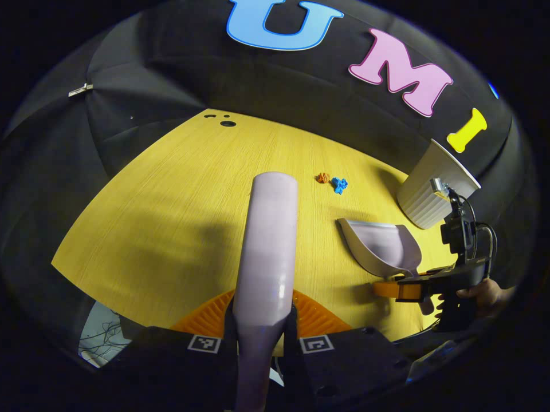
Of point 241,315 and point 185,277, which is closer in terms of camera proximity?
point 241,315

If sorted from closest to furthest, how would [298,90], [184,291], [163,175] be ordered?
[184,291] → [163,175] → [298,90]

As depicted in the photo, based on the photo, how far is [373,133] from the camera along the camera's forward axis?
566 millimetres

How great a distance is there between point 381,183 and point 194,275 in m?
0.62

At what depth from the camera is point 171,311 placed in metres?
0.18

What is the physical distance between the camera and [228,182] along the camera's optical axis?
0.38 metres

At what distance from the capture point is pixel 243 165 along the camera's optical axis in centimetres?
43.2

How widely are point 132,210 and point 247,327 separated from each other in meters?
0.31

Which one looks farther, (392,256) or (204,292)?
(392,256)

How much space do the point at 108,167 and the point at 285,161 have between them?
0.64 metres

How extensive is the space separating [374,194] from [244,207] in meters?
0.40

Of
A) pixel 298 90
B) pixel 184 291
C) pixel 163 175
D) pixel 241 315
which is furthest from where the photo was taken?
pixel 298 90

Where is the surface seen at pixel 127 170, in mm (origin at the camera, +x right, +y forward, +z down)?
(-335, 313, -98)

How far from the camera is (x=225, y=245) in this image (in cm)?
27.9

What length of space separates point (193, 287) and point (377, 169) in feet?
2.42

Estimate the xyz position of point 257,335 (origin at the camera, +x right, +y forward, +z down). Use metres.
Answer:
(-0.008, 0.082, 0.087)

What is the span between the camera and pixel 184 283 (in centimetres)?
21.2

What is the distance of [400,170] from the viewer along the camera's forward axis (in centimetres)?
69.1

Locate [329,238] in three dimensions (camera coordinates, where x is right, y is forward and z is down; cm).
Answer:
(10.8, 34.6, 7.1)

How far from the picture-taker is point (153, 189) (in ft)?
1.01

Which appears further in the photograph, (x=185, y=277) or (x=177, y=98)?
(x=177, y=98)

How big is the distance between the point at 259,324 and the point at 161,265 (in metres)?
0.21

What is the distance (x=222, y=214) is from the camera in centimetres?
32.1
